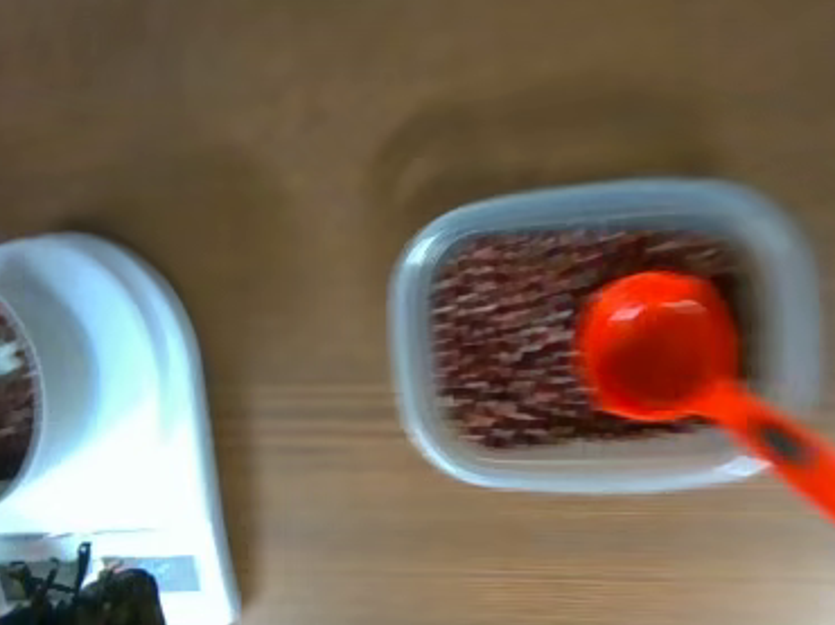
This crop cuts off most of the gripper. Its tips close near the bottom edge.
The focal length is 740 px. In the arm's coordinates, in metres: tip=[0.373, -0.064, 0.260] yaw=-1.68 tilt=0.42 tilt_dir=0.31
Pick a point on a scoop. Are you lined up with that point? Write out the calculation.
Scoop: at (657, 328)
Spot straight below the gripper: (616, 414)
Offset right in the image ≈ 0.015 m
Offset up in the image ≈ 0.034 m
Image right, in the arm's axes = (cos(yaw), sin(yaw)) = (cos(-1.68), sin(-1.68)) = (-0.109, -0.994)
Image up, in the arm's axes = (-sin(yaw), cos(yaw)) = (0.994, -0.109)
Move = offset right × image right + offset up × image up = 0.015 × (-0.109, -0.994) + 0.034 × (0.994, -0.109) = (0.032, -0.019) m
Target = tip + move = (0.373, -0.064) + (0.032, -0.019) = (0.405, -0.083) m
Length of the move = √(0.032² + (-0.019)²) = 0.037 m
Lined up (within 0.02 m)? 0.037 ≥ 0.02, so no
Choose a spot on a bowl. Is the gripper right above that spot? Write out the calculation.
Bowl: at (723, 210)
Spot straight below the gripper: (616, 414)
Offset right in the image ≈ 0.039 m
Offset up in the image ≈ 0.079 m
Image right, in the arm's axes = (cos(yaw), sin(yaw)) = (cos(-1.68), sin(-1.68)) = (-0.109, -0.994)
Image up, in the arm's axes = (-sin(yaw), cos(yaw)) = (0.994, -0.109)
Move = offset right × image right + offset up × image up = 0.039 × (-0.109, -0.994) + 0.079 × (0.994, -0.109) = (0.074, -0.047) m
Target = tip + move = (0.373, -0.064) + (0.074, -0.047) = (0.447, -0.111) m
Length of the move = √(0.074² + (-0.047)²) = 0.088 m
Lined up (within 0.02 m)? 0.088 ≥ 0.02, so no
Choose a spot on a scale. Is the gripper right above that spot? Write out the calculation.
Scale: at (127, 497)
Spot straight below the gripper: (616, 414)
Offset right in the image ≈ -0.264 m
Offset up in the image ≈ -0.060 m
Image right, in the arm's axes = (cos(yaw), sin(yaw)) = (cos(-1.68), sin(-1.68)) = (-0.109, -0.994)
Image up, in the arm's axes = (-sin(yaw), cos(yaw)) = (0.994, -0.109)
Move = offset right × image right + offset up × image up = -0.264 × (-0.109, -0.994) + (-0.060) × (0.994, -0.109) = (-0.031, 0.269) m
Target = tip + move = (0.373, -0.064) + (-0.031, 0.269) = (0.342, 0.205) m
Length of the move = √((-0.031)² + 0.269²) = 0.271 m
Lined up (within 0.02 m)? 0.271 ≥ 0.02, so no
